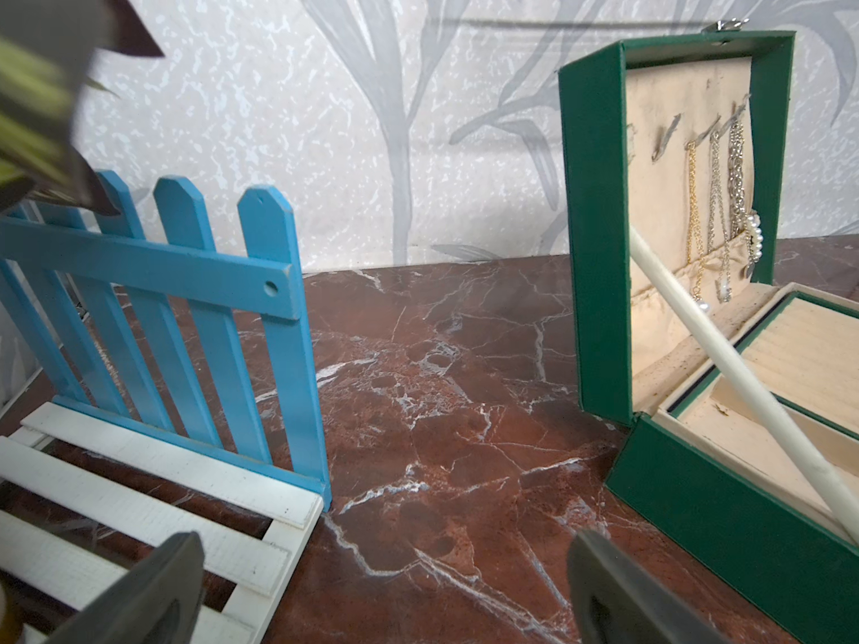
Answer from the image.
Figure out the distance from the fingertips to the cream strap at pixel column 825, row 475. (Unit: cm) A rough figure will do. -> 18 cm.
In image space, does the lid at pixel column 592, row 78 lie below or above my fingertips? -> Above.
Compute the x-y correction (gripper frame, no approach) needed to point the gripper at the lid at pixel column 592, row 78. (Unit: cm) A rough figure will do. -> 9 cm to the right, then 11 cm up.
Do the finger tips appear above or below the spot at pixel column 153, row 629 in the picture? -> Above.
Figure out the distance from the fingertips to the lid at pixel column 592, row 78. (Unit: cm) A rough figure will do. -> 19 cm.
